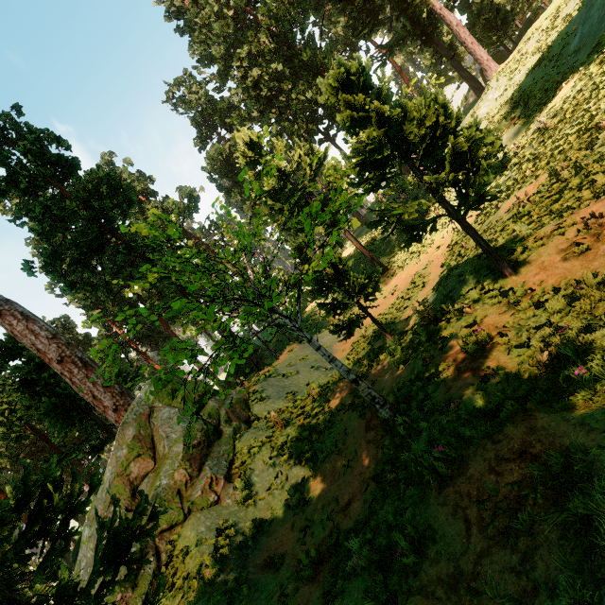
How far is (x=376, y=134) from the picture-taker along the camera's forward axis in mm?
5980

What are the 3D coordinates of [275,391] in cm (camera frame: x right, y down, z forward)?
(-139, 461, 1562)

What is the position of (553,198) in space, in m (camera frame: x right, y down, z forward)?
(7.89, -3.25, 9.51)

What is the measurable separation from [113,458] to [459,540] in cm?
1155

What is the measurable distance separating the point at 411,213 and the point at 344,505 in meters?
6.76

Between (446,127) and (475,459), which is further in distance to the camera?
(446,127)

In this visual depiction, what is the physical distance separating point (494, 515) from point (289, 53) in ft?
140

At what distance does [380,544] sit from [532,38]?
123ft

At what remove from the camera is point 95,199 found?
22.8 meters

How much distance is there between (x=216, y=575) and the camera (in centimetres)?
691

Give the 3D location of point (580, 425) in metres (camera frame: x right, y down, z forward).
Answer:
(3.23, 1.43, 3.51)

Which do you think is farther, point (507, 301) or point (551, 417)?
point (507, 301)

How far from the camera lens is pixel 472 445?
14.5 feet

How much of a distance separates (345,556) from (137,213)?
49.9m

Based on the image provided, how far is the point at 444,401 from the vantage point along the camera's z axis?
556 centimetres

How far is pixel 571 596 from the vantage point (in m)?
2.57

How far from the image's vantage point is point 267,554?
7.31 metres

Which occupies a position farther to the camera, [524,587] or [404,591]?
[404,591]

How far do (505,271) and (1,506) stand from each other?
383 inches

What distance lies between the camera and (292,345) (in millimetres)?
21984

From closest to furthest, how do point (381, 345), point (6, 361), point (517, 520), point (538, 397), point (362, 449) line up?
point (517, 520) → point (538, 397) → point (362, 449) → point (381, 345) → point (6, 361)

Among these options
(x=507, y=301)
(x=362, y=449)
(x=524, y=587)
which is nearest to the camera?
(x=524, y=587)

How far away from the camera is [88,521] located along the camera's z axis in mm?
10211
